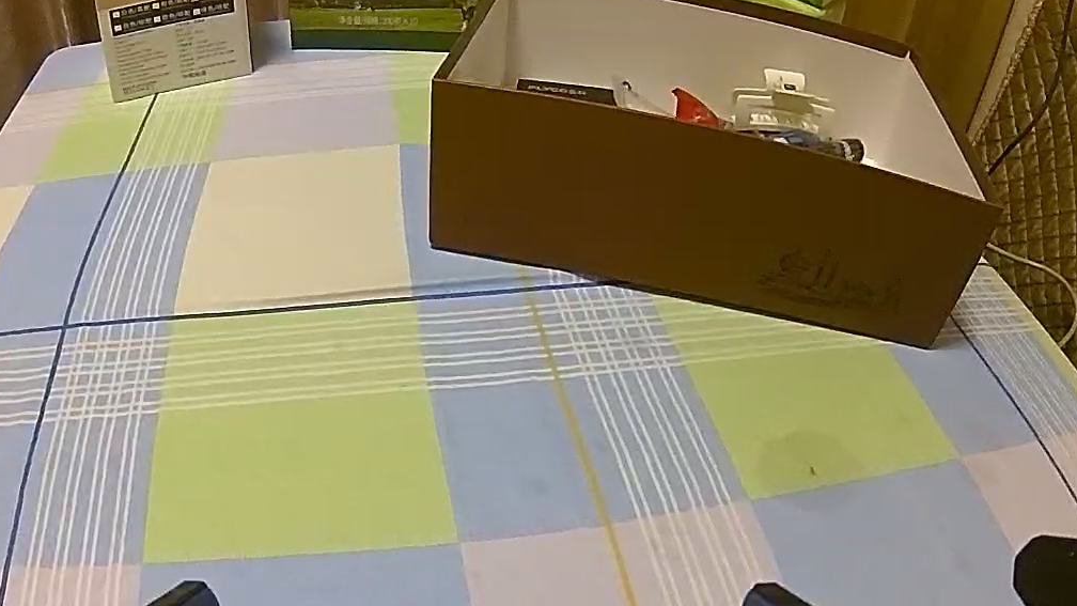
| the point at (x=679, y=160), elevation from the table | 9 cm. |
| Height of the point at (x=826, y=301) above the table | 2 cm. |
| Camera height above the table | 31 cm. |
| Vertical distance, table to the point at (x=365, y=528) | 0 cm. |
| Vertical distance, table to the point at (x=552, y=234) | 3 cm. |
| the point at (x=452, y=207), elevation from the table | 3 cm. |
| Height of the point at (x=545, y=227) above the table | 3 cm. |
